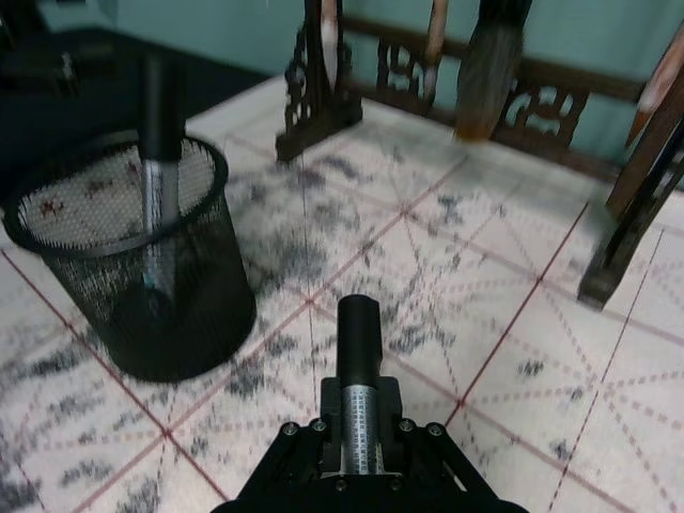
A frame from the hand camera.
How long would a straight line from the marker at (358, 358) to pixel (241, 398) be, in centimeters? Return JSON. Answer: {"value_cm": 7.8}
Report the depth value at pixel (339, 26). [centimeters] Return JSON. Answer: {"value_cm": 29.6}
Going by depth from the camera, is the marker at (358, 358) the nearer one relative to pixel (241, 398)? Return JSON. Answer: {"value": true}
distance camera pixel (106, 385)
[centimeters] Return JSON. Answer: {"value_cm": 21.2}
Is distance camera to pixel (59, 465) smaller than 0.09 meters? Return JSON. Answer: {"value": false}
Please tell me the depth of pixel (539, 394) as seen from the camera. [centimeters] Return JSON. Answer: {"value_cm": 20.4}
